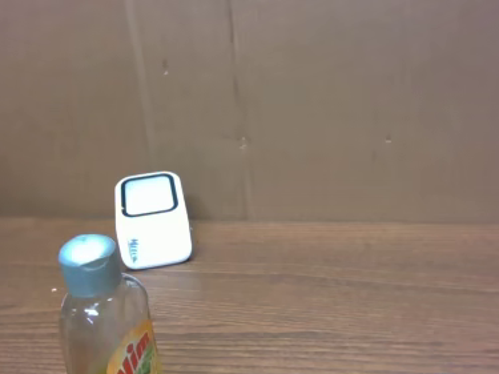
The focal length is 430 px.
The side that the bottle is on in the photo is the left.
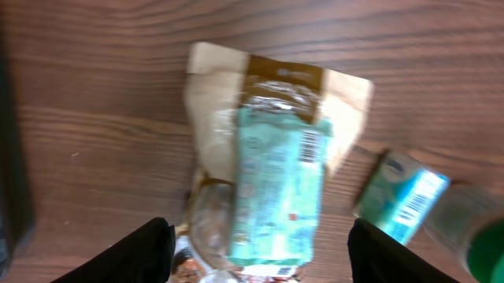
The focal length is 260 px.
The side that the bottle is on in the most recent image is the right.
